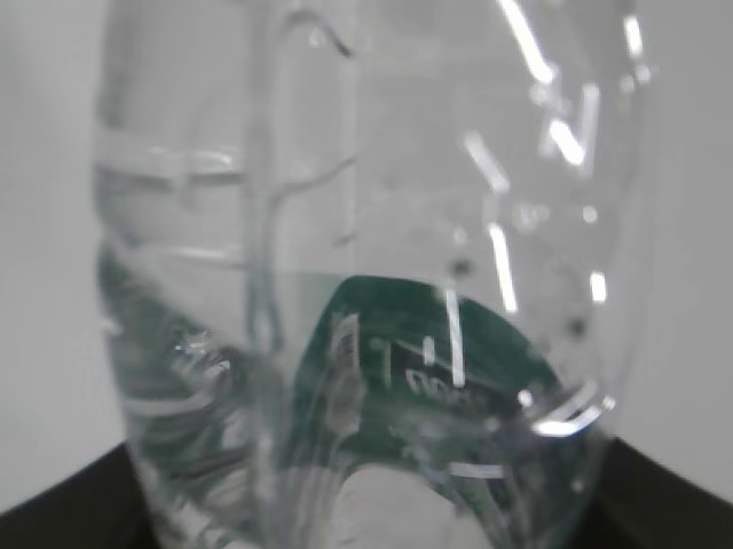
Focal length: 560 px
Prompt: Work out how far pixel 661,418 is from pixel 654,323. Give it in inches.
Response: Straight line: 1.8 inches.

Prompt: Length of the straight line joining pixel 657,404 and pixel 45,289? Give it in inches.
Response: Just about 13.4 inches.

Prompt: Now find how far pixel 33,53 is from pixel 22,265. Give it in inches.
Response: About 4.7 inches, straight-line.

